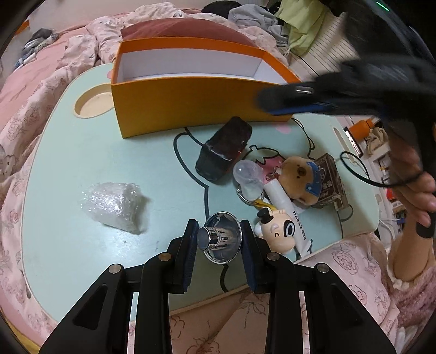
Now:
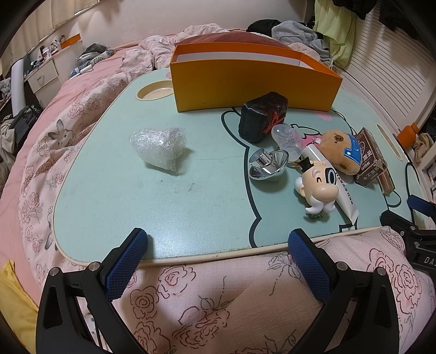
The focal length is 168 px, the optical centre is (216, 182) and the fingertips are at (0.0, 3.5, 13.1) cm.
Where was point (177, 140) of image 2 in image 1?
[133, 200]
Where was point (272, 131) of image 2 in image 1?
[234, 171]
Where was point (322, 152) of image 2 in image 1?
[284, 187]
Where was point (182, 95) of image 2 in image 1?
[126, 121]
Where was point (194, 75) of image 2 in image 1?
[141, 98]
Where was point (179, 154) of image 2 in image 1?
[136, 209]
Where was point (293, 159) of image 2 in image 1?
[254, 197]
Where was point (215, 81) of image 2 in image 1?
[166, 103]
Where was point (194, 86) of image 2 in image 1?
[140, 110]
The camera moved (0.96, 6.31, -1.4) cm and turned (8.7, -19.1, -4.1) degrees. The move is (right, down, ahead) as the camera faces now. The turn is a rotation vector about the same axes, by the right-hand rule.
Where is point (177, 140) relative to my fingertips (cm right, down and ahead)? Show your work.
In image 1: (133, 200)
Lens distortion: small
With the camera's turn undone = (133, 200) rotated by (-8.7, 19.1, 4.1) degrees = (192, 220)
Shift in y = 220 - 140 = 80 px
Pixels from centre = 220 - 182 = 38 px
Depth = (focal length · move down - pixels from centre · move ahead) / shift = (168 · 6.31 - 38 · (-1.4)) / 80 = (1060.08 - (-53.2)) / 80 = 1113.28 / 80 = 13.9 cm
Right of the camera ≈ -3.4 cm
Down from the camera ≈ -3.6 cm
Offset = (right, down, depth) - fingertips = (-3.4, -3.6, 13.9) - (0.0, 3.5, 13.1) = (-3.4, -7.1, 0.8) cm
Between the fingers? no
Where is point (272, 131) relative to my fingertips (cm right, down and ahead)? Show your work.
In image 1: (234, 171)
Lens distortion: small
With the camera's turn undone = (234, 171) rotated by (-8.7, 19.1, 4.1) degrees = (295, 201)
Shift in y = 201 - 131 = 70 px
Pixels from centre = 201 - 182 = 19 px
Depth = (focal length · move down - pixels from centre · move ahead) / shift = (168 · 6.31 - 19 · (-1.4)) / 70 = (1060.08 - (-26.6)) / 70 = 1086.68 / 70 = 15.5 cm
Right of the camera ≈ 5.6 cm
Down from the camera ≈ -5.1 cm
Offset = (right, down, depth) - fingertips = (5.6, -5.1, 15.5) - (0.0, 3.5, 13.1) = (5.6, -8.6, 2.4) cm
Between the fingers? no
